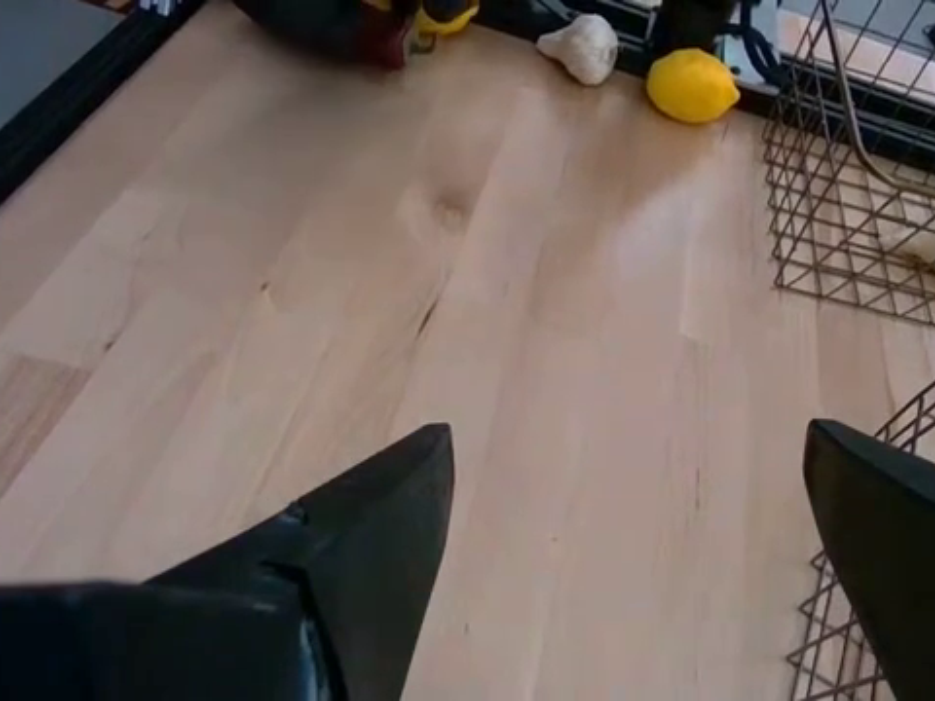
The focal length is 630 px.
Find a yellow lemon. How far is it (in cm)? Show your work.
Location: (690, 84)
Endpoints: (647, 85), (735, 85)
Span in the image = 735 - 647 = 88 px
Real span ≈ 6.6 cm
Depth = focal length · real span / span in the image = 630 · 6.6 / 88 = 47.2 cm
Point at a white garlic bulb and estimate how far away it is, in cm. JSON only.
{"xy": [583, 45], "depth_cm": 47.8}
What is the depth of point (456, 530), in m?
0.293
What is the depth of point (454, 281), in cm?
37.0
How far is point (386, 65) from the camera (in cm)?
45.7
